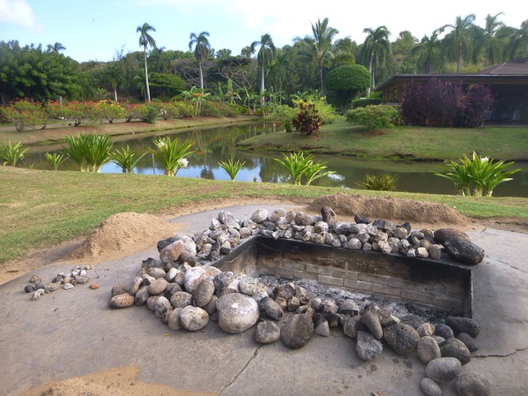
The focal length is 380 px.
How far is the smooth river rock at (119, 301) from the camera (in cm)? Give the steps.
Edge pixels: (108, 303), (134, 299)
Real size ≈ 21.5 cm
Size in the image = √((134 - 108)² + (303 - 299)²) = 26 px
Distance from the camera = focal length · real size / size in the image = 380 · 21.5 / 26 = 314.2 cm
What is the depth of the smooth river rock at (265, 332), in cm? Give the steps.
Edge pixels: (254, 332), (280, 332)
Real size ≈ 18.0 cm
Size in the image = 280 - 254 = 26 px
Distance from the camera = focal length · real size / size in the image = 380 · 18.0 / 26 = 263.1 cm
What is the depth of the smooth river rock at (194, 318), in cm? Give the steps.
Edge pixels: (179, 318), (209, 318)
Real size ≈ 21.6 cm
Size in the image = 209 - 179 = 30 px
Distance from the camera = focal length · real size / size in the image = 380 · 21.6 / 30 = 273.6 cm
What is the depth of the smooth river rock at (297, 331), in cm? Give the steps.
Edge pixels: (296, 313), (296, 349)
Real size ≈ 24.2 cm
Size in the image = 349 - 313 = 36 px
Distance from the camera = focal length · real size / size in the image = 380 · 24.2 / 36 = 255.4 cm
